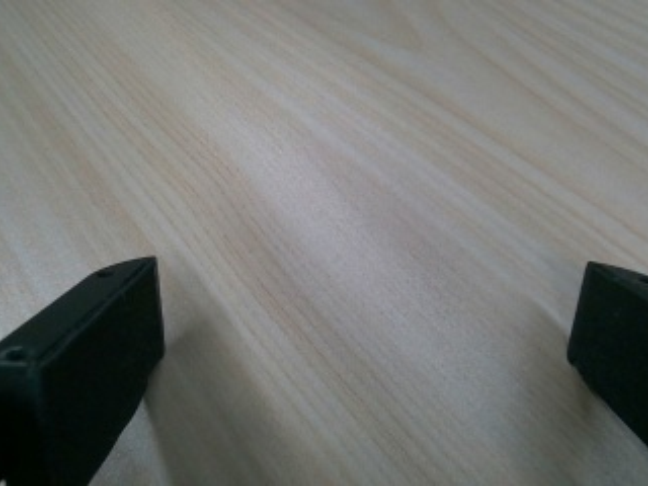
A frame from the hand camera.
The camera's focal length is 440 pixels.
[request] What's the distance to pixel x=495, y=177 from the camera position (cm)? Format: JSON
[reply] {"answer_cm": 12.0}
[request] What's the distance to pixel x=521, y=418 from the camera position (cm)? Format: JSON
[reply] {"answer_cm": 9.2}
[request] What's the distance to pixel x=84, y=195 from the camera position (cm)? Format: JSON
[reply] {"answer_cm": 11.7}
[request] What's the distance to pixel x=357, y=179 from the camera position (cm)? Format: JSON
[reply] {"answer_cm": 12.0}
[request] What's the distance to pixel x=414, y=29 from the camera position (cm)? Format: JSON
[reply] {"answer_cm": 14.9}
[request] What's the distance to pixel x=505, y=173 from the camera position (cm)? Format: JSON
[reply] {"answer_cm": 12.1}
